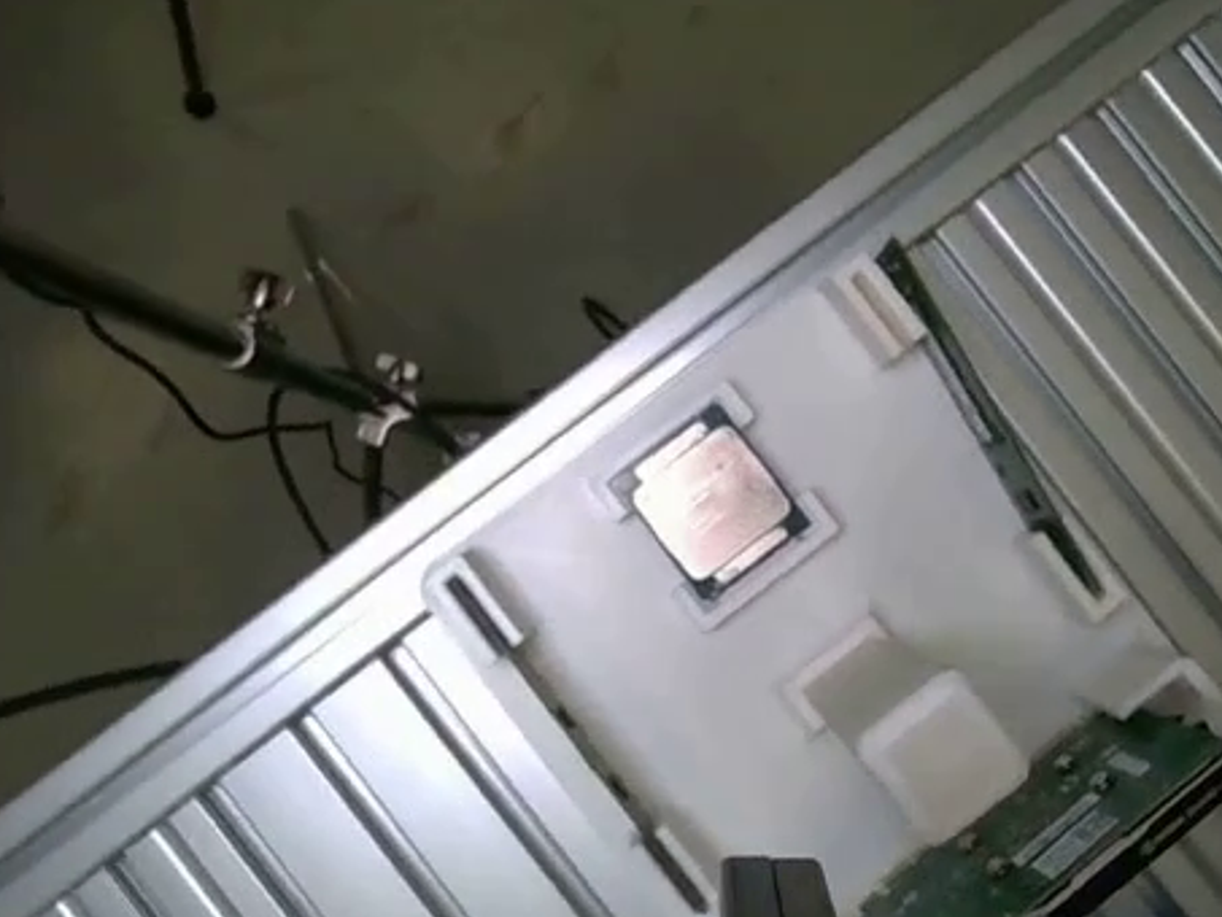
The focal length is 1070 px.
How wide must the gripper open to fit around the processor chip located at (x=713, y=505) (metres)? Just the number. 0.04
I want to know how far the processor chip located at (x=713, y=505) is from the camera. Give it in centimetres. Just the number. 35
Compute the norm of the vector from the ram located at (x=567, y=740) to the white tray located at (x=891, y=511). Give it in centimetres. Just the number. 13
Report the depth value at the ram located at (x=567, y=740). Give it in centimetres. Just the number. 34
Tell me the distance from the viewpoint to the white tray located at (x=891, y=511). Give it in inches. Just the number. 14
